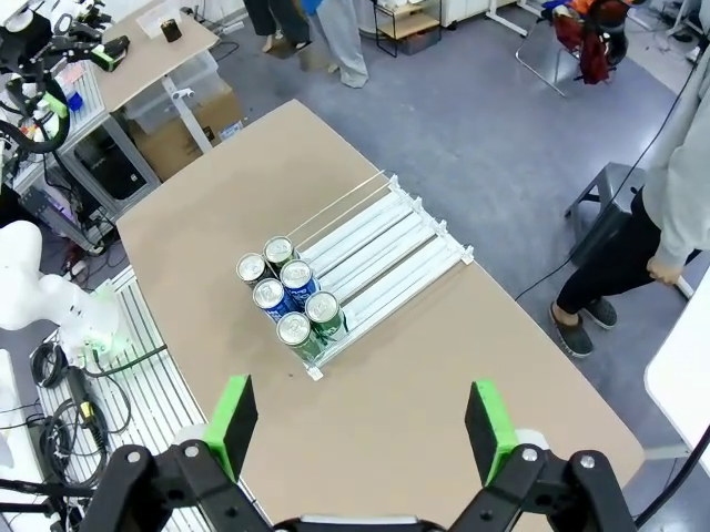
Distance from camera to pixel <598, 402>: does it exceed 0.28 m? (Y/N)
Y
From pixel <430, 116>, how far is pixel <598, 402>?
1.878 m
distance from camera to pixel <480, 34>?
2.416 m
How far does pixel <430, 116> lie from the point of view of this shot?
2.110 m
